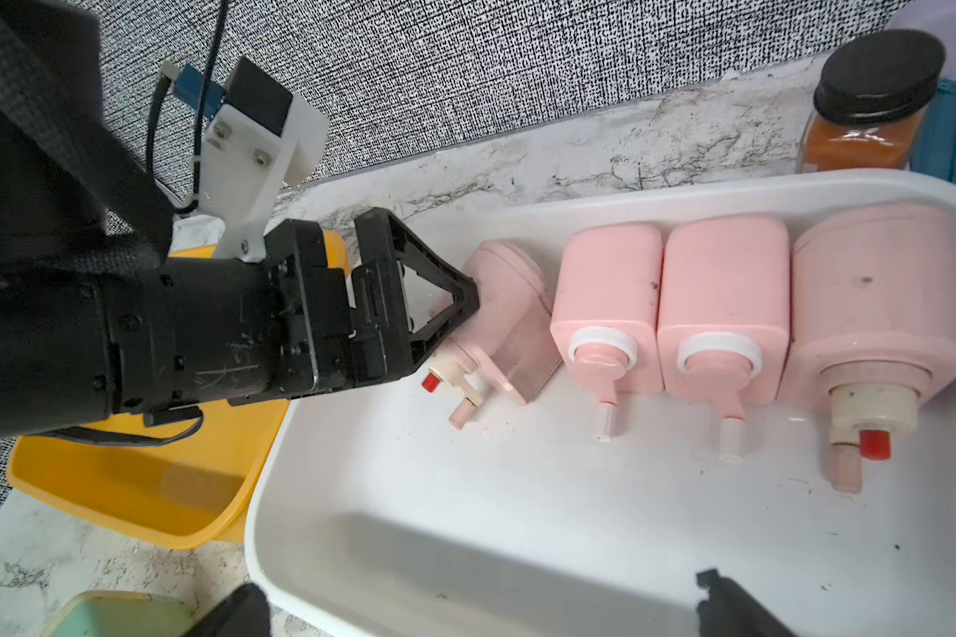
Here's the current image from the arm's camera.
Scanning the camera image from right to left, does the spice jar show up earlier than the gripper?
yes
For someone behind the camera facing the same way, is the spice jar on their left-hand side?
no
